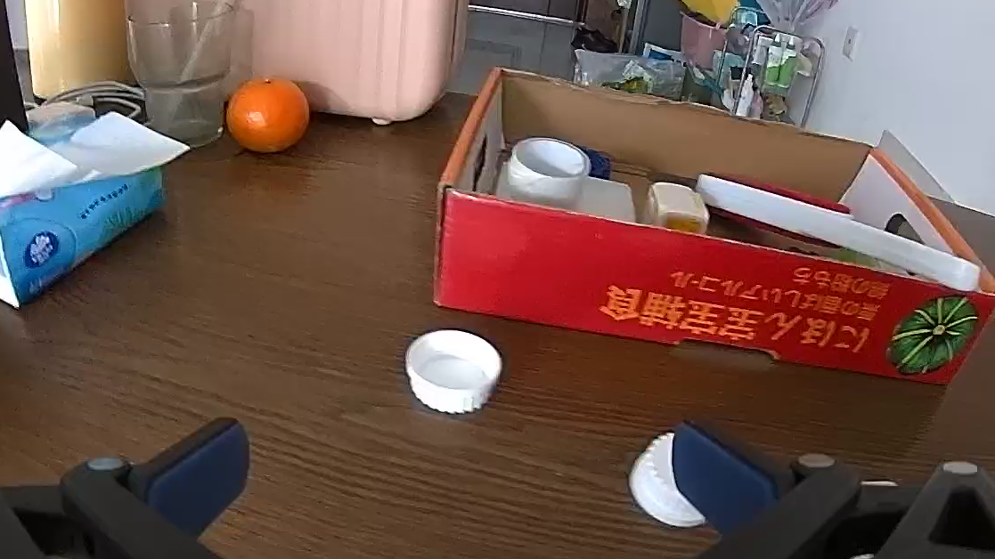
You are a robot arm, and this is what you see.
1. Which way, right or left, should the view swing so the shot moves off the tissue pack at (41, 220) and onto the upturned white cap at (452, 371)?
right
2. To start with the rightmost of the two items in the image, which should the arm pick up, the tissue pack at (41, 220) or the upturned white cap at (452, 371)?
the upturned white cap
